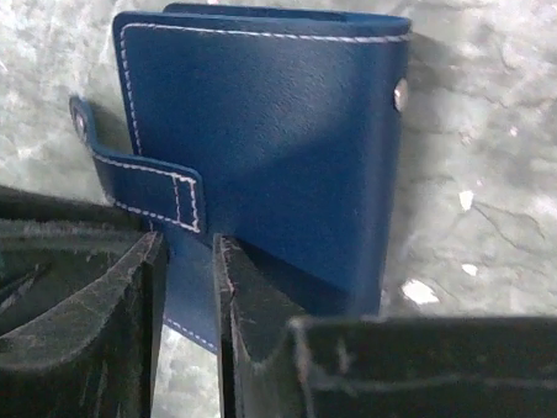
> In this picture, how far from the camera is the surface at (451, 384)? [millimetres]
About 34 millimetres.
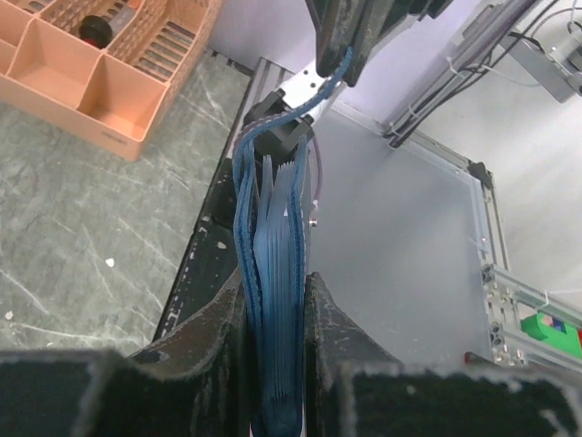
> In this picture, how far from the camera is the surface at (518, 245)? [millimetres]
About 1449 millimetres.
